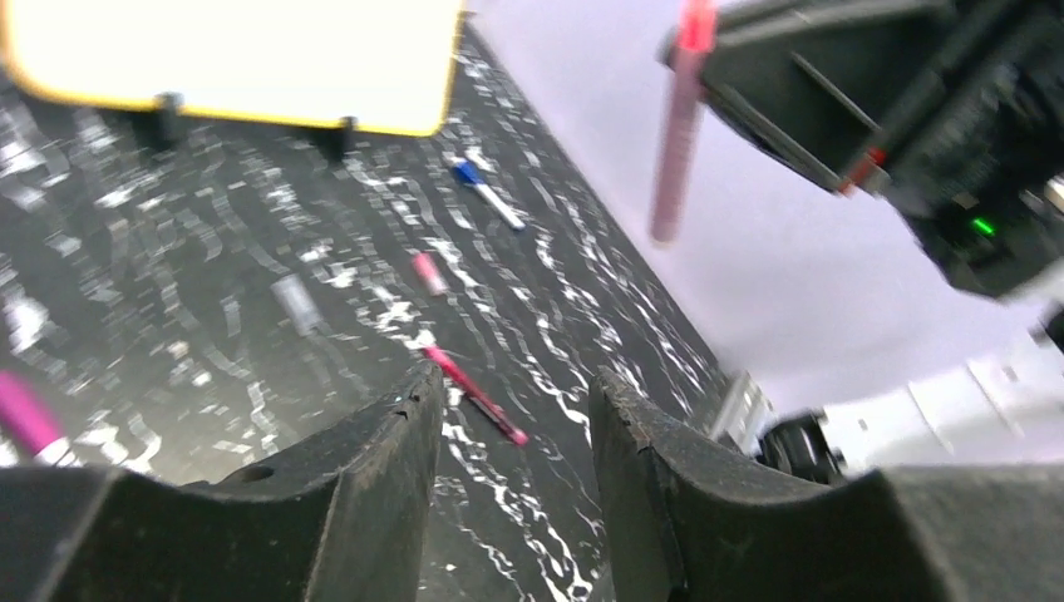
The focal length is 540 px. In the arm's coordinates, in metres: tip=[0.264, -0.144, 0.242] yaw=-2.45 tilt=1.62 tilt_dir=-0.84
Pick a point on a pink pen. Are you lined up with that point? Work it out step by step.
Pink pen: at (28, 419)
Where the gripper would land if it went straight down: (230, 574)
Error right in the image ≈ -0.111 m
Error up in the image ≈ 0.042 m
Image right, in the arm's axes = (cos(yaw), sin(yaw)) = (cos(-2.45), sin(-2.45)) = (-0.770, -0.638)
Image up, in the arm's axes = (-sin(yaw), cos(yaw)) = (0.638, -0.770)
Move = error right × image right + error up × image up = -0.111 × (-0.770, -0.638) + 0.042 × (0.638, -0.770) = (0.112, 0.038) m
Goal = tip + move = (0.264, -0.144) + (0.112, 0.038) = (0.376, -0.106) m
Distance to move = √(0.112² + 0.038²) = 0.118 m
Lined up (within 0.02 m)? 0.118 ≥ 0.02, so no
